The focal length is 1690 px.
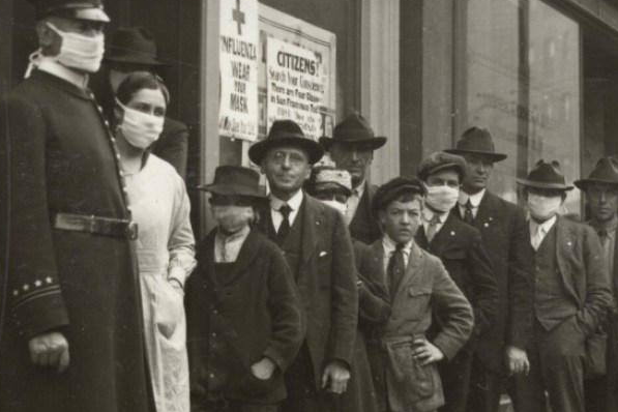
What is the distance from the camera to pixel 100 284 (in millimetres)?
5550

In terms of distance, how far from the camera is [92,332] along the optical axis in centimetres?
549

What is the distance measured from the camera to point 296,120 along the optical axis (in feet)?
29.8

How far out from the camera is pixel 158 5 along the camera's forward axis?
8.06 m

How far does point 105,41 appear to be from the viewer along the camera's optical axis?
6996mm

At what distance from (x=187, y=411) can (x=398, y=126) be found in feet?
12.6

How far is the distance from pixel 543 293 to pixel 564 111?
5.20 m

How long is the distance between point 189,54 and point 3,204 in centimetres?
261

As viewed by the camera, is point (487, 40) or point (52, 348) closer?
point (52, 348)

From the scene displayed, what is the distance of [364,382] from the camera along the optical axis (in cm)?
763

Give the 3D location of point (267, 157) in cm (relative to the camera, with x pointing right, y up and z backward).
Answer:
(-18, 21, -742)

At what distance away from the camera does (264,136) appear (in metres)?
8.71

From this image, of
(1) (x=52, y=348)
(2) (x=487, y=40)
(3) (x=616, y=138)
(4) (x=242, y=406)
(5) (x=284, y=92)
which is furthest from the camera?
(3) (x=616, y=138)

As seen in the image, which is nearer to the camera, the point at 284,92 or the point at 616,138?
the point at 284,92

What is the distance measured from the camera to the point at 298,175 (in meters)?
7.40

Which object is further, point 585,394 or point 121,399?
point 585,394

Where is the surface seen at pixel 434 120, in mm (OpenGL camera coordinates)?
(758, 517, -10177)

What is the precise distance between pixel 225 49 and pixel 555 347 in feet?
7.66

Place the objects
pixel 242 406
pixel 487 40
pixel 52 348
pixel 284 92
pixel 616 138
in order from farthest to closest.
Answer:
pixel 616 138 > pixel 487 40 > pixel 284 92 > pixel 242 406 > pixel 52 348

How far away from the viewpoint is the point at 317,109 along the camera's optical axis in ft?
30.6

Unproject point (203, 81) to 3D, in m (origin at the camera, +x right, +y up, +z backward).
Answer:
(-0.49, 0.59, -7.92)

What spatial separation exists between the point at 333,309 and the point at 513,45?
17.7 feet

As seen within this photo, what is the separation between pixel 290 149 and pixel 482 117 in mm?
4364
